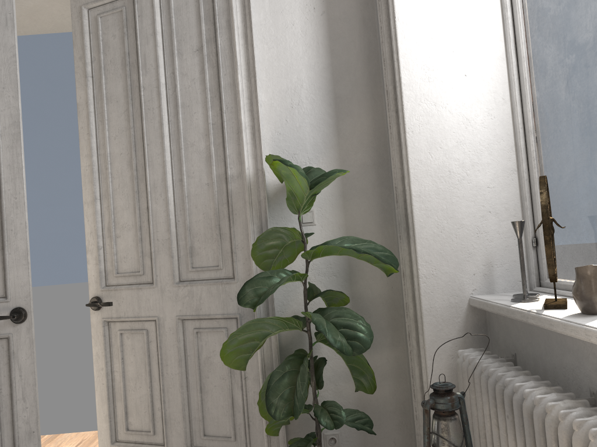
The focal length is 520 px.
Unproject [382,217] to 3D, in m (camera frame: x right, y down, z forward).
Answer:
(0.41, -0.05, 2.53)

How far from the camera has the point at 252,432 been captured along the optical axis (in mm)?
2507

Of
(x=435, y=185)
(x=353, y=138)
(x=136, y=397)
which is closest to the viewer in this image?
(x=435, y=185)

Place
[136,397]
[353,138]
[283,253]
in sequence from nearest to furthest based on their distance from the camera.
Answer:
[283,253] → [353,138] → [136,397]

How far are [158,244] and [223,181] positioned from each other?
19.6 inches

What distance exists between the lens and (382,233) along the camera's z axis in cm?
252

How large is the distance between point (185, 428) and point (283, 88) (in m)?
1.79

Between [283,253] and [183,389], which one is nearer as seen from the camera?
[283,253]

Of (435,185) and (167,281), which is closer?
(435,185)

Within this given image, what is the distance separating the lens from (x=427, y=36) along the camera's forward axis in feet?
7.21

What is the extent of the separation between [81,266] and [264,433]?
43.0 m

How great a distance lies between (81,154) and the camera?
115 inches

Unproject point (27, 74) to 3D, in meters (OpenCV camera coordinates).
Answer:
(-19.63, -11.12, 37.48)

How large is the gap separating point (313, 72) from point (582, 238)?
143cm

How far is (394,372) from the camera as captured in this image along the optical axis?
250 cm

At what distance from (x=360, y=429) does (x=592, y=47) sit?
5.27 ft

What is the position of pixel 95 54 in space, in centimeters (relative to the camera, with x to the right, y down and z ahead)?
(-115, -98, 293)

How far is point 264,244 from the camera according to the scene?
2351 mm

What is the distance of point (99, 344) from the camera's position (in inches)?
113

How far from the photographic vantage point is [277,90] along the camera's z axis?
2.55m

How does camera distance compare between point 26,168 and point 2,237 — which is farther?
point 26,168

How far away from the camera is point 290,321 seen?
7.05 feet

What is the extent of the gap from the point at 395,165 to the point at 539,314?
0.94m
